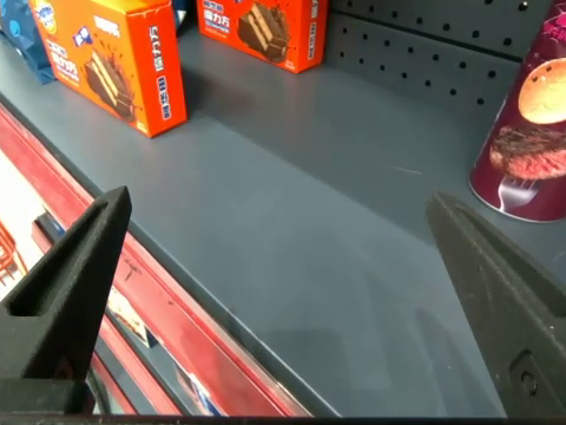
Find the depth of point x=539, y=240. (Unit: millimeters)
That's 280 mm.
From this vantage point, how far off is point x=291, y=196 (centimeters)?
Estimated at 29.9 cm.
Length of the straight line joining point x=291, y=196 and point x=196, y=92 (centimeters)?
They're about 18.4 cm apart.
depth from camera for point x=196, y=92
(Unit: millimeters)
403 mm or so.
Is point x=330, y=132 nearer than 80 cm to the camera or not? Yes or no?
yes
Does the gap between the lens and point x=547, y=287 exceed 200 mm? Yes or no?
no
